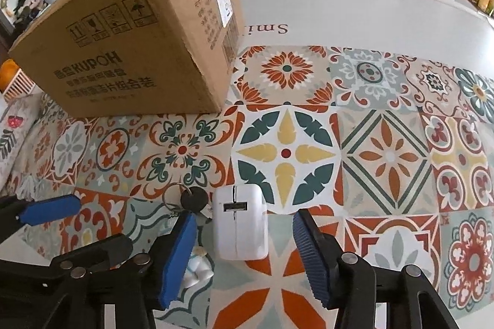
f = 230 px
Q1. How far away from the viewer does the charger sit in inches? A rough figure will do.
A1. ~5 inches

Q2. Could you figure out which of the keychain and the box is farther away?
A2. The keychain

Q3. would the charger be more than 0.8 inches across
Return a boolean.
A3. True

